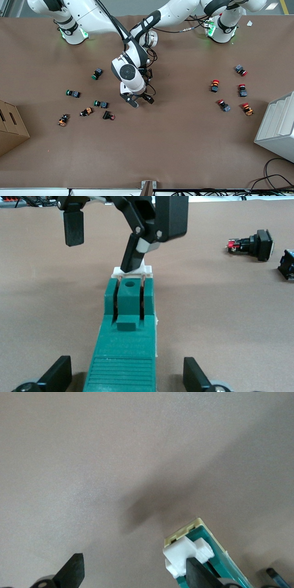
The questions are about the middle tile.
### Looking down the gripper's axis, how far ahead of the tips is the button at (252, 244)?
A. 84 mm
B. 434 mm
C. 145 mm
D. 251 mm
C

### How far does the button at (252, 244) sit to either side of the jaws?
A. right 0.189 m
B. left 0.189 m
A

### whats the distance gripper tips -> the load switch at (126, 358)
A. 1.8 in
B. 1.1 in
A

